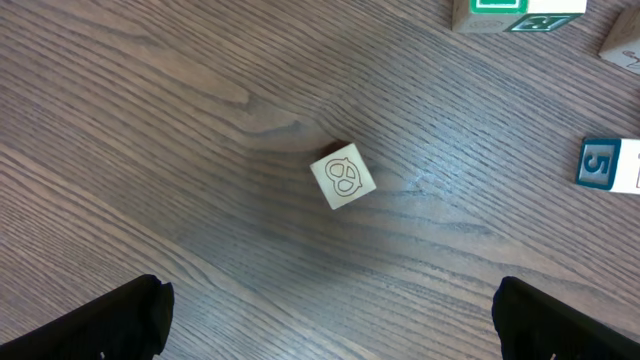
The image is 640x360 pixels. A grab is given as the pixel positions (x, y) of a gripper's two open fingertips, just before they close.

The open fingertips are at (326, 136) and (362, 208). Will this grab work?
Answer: Yes

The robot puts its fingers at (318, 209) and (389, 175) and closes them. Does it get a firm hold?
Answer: Yes

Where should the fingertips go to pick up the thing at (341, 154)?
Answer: [[309, 191], [379, 155]]

